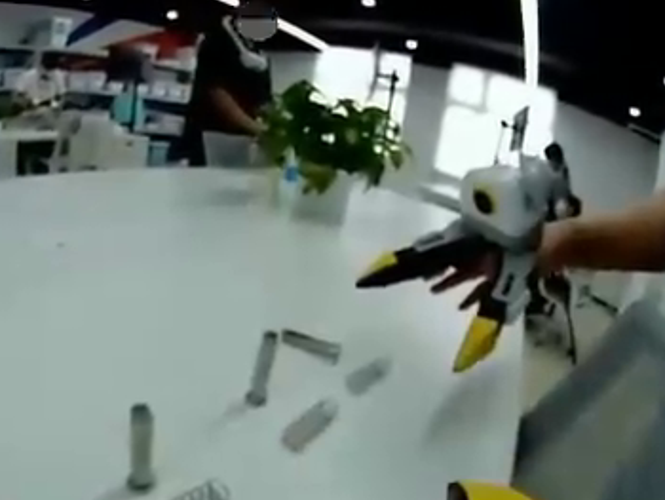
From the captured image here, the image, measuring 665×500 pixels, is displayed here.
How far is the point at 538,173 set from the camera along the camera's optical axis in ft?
1.044

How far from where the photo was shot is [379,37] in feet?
15.647

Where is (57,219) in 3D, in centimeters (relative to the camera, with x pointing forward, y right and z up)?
(57.9, -46.7, 6.5)

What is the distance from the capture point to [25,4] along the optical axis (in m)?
3.068

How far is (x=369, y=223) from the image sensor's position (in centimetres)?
110.3

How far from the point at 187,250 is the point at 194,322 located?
0.739 feet

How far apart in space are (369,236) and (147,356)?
2.247 feet

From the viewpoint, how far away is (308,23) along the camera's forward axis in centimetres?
484.3

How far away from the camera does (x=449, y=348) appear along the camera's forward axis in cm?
45.5

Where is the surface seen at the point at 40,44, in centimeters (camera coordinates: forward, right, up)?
(339.8, -319.4, 261.9)

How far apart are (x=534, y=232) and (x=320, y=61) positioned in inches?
223.00

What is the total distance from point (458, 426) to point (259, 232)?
0.529m

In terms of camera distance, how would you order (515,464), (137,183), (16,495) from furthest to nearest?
(137,183) → (515,464) → (16,495)

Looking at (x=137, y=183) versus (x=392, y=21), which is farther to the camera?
(x=392, y=21)

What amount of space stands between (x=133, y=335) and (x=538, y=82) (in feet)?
17.273

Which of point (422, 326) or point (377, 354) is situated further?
point (422, 326)

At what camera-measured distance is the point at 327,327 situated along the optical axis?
1.414ft

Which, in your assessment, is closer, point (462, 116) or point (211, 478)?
point (211, 478)

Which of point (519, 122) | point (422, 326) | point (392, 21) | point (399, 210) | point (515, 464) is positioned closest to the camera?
point (515, 464)

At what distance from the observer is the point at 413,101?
4.931m

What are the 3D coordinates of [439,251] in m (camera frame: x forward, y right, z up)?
(0.387, 0.106, 0.000)

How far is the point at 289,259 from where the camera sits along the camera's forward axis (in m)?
0.626

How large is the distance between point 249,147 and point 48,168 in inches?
72.48
